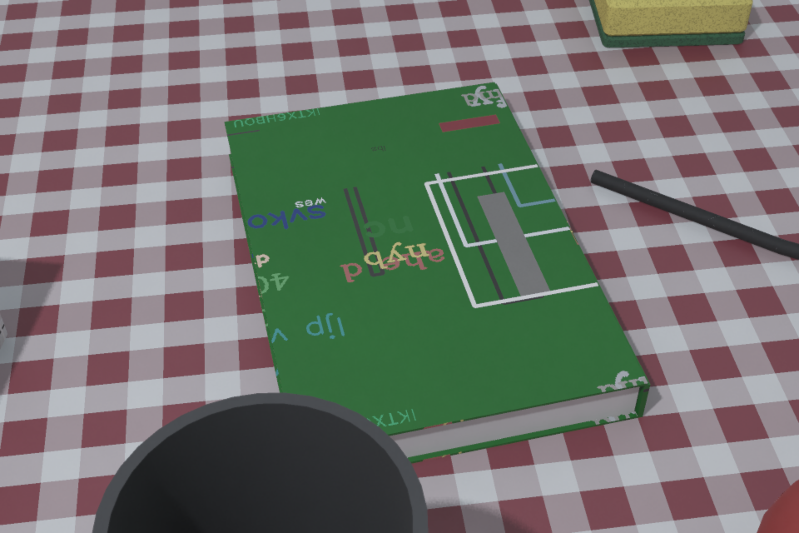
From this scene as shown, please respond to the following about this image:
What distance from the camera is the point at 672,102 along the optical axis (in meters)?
0.51

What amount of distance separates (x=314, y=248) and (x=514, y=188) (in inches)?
3.24

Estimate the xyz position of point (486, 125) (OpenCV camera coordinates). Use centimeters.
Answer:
(3.6, -5.8, 47.0)

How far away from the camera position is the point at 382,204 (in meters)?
0.43

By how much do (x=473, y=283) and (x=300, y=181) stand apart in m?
0.09

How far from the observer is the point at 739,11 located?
528mm

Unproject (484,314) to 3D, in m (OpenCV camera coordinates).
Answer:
(0.029, 0.016, 0.395)

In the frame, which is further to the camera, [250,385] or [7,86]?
[7,86]

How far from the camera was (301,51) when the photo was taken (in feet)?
1.77

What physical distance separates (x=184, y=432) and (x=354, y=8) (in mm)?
359

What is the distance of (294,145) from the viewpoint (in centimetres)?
46.1

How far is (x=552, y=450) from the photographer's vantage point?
0.38 m

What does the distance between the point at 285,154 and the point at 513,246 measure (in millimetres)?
102

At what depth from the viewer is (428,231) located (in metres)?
0.42

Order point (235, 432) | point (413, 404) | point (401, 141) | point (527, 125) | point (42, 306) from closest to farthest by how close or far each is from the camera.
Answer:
point (235, 432)
point (413, 404)
point (42, 306)
point (401, 141)
point (527, 125)

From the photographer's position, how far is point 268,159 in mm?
454

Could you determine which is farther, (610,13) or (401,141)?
(610,13)
